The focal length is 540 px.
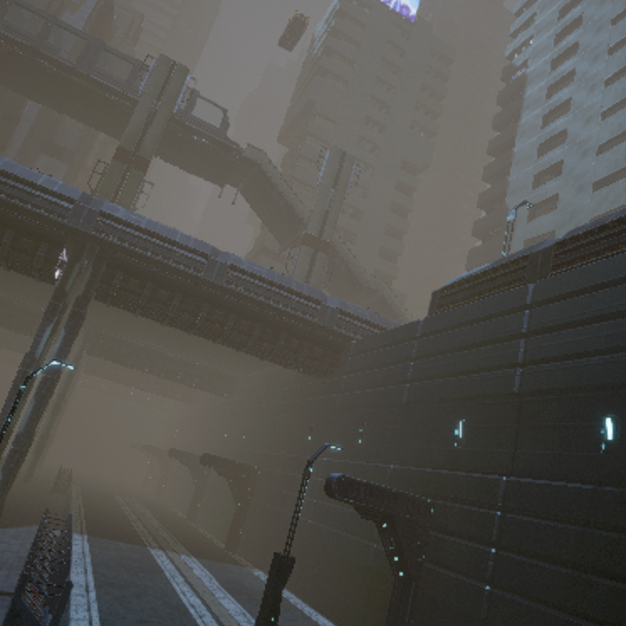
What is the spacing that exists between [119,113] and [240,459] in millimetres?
26246

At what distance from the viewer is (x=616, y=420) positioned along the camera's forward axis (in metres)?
12.2

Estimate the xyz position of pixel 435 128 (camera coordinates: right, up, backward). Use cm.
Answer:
(1571, 2348, -6765)

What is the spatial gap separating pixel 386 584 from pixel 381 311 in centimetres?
2906

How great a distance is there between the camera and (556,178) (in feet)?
130

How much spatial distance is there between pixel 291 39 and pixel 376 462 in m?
44.2

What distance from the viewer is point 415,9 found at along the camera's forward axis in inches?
2761

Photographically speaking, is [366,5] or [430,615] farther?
[366,5]

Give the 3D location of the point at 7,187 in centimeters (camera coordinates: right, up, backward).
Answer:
(-1243, 516, -2268)

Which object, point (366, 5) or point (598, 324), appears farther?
point (366, 5)

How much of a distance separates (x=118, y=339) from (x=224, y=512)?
15.7 meters

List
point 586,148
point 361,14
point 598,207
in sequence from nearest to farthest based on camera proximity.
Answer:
point 598,207 < point 586,148 < point 361,14

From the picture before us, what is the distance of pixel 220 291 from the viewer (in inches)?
1015

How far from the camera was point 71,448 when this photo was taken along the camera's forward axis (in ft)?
245

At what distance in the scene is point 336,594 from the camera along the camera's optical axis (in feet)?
67.2

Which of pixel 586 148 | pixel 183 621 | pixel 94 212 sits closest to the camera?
pixel 183 621

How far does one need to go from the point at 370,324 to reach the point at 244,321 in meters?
6.68

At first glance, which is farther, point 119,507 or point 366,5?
point 366,5

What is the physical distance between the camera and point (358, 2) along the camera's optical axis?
221 feet

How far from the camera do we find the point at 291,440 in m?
30.6

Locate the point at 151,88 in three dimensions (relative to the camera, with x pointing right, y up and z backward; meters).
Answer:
(-11.03, 15.56, -37.85)

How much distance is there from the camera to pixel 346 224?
2344 inches

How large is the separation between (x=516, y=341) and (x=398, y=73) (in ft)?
199
